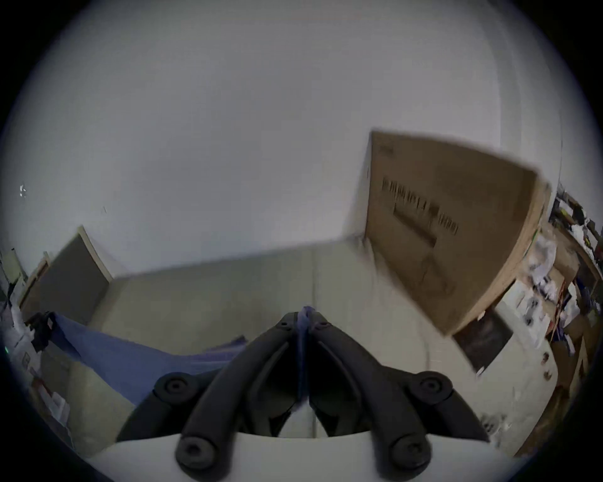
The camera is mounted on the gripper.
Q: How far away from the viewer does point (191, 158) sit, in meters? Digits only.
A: 0.516
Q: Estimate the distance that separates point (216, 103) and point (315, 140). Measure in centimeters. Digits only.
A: 37.6
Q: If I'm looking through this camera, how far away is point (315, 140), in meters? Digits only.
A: 0.579
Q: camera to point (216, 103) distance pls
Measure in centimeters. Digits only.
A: 43.5
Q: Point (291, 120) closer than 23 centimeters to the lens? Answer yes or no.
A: no
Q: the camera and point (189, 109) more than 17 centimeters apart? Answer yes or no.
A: yes
